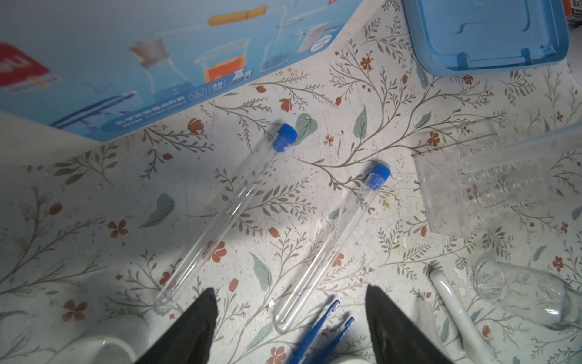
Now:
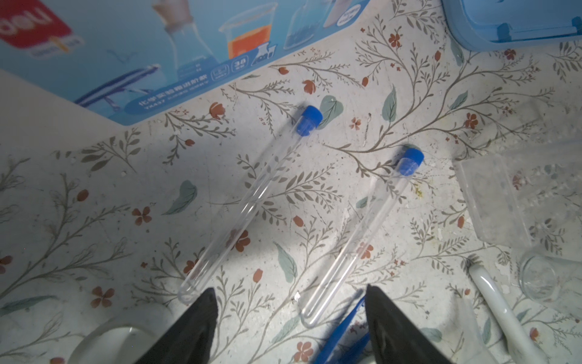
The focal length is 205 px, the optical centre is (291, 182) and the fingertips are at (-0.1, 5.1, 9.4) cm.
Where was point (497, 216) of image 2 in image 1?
[453, 225]
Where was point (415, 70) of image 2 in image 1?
[384, 91]
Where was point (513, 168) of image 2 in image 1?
[468, 179]
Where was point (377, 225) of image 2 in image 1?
[348, 235]
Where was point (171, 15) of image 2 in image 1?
[147, 54]
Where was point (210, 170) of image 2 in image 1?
[187, 184]
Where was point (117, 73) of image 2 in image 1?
[94, 100]
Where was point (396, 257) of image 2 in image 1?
[365, 265]
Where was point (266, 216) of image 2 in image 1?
[243, 228]
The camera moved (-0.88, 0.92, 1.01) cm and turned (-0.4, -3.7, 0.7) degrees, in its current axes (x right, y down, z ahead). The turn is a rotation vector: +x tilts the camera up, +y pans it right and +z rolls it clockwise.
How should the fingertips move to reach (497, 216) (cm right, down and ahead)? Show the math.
Same point in image 1: (453, 225)
Lens distortion: small
With the camera's turn undone = (453, 225) rotated by (0.4, 3.7, -0.7) degrees = (476, 224)
Parallax in x = 476 - 497 = -21 px
Pixels from centre = 476 - 291 = 185 px
Depth = (focal length × move right - pixels from centre × move ahead) / parallax = (205 × (-0.88) - 185 × 1.01) / (-21) = (-180.4 - 186.85) / (-21) = -367.25 / (-21) = 17.5 cm
Right of the camera ≈ 17.7 cm
Down from the camera ≈ 2.8 cm
From the fingertips = (right, down, depth) - fingertips = (17.7, 2.8, 17.5) - (-0.1, 5.1, 9.4) = (17.8, -2.3, 8.1) cm
Would closing now pinch that exact spot? no
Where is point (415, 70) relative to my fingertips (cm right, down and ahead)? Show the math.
Same point in image 1: (384, 91)
Lens distortion: small
With the camera's turn undone = (384, 91) rotated by (0.4, 3.7, -0.7) degrees = (400, 85)
Parallax in x = 400 - 415 = -15 px
Pixels from centre = 400 - 291 = 109 px
Depth = (focal length × move right - pixels from centre × move ahead) / parallax = (205 × (-0.88) - 109 × 1.01) / (-15) = (-180.4 - 110.09) / (-15) = -290.49 / (-15) = 19.4 cm
Right of the camera ≈ 11.8 cm
Down from the camera ≈ -10.0 cm
From the fingertips = (right, down, depth) - fingertips = (11.8, -10.0, 19.4) - (-0.1, 5.1, 9.4) = (11.9, -15.1, 10.0) cm
Would closing now pinch that exact spot? no
